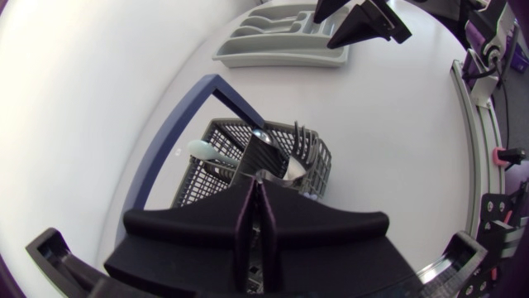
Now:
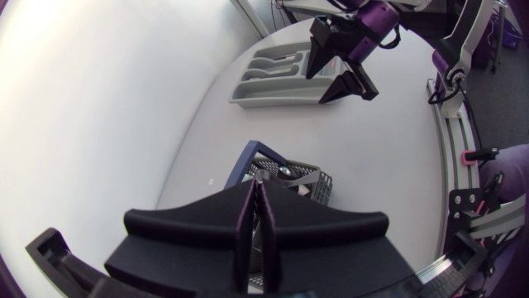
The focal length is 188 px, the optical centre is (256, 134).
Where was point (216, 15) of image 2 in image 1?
out of view
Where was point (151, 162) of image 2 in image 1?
[118, 125]
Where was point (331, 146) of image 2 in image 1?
[334, 118]
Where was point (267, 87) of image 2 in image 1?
[259, 45]
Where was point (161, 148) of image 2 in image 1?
[131, 110]
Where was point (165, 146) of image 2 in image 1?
[136, 107]
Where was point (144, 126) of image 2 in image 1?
[115, 82]
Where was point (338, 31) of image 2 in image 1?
out of view
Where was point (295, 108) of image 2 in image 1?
[291, 70]
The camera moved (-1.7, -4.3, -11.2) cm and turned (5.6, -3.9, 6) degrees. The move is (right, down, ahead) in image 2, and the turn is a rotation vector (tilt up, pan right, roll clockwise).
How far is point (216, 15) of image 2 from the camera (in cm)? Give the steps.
Same point in image 1: out of view, so can't triangulate
Depth ≈ 93.2 cm
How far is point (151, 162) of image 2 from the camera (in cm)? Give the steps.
Same point in image 1: (118, 125)
Lens distortion: too large to triangulate
Depth ≈ 66.1 cm
